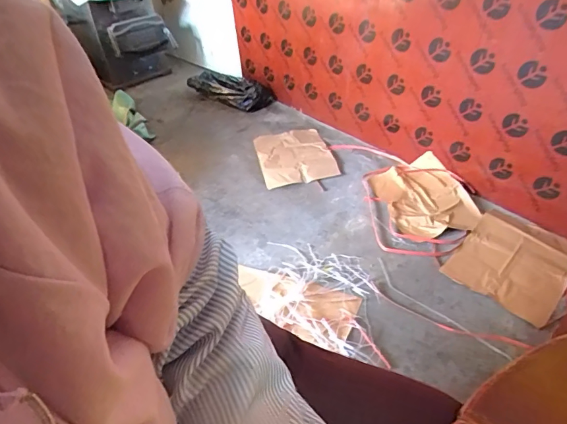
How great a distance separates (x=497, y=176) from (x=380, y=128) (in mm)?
450

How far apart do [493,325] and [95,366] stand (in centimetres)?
106.6

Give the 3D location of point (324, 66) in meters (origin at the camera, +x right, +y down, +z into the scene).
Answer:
(0.155, -0.557, 1.637)

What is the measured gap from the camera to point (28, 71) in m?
0.157

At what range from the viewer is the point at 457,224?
1.282 meters

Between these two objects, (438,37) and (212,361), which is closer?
(212,361)

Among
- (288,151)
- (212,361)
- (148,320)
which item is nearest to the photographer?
(148,320)

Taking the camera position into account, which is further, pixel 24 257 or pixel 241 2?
pixel 241 2

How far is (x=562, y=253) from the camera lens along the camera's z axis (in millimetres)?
1178

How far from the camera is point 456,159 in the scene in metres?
1.442

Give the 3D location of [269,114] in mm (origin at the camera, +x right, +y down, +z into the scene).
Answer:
(-64, -442, 1927)

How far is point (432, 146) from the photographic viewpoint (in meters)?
1.503

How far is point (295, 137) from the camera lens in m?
1.740

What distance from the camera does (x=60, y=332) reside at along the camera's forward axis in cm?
15.5

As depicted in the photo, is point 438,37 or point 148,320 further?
point 438,37

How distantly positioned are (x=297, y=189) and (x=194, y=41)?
1.252 meters

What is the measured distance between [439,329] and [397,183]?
0.584m

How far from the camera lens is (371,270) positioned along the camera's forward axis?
118.6 centimetres

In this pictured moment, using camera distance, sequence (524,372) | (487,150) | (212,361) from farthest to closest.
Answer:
(487,150) > (524,372) > (212,361)

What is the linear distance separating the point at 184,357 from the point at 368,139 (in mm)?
1469

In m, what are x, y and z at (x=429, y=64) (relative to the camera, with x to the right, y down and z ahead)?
(0.448, -0.452, 1.309)

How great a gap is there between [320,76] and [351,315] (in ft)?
3.354

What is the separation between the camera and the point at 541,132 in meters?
1.150
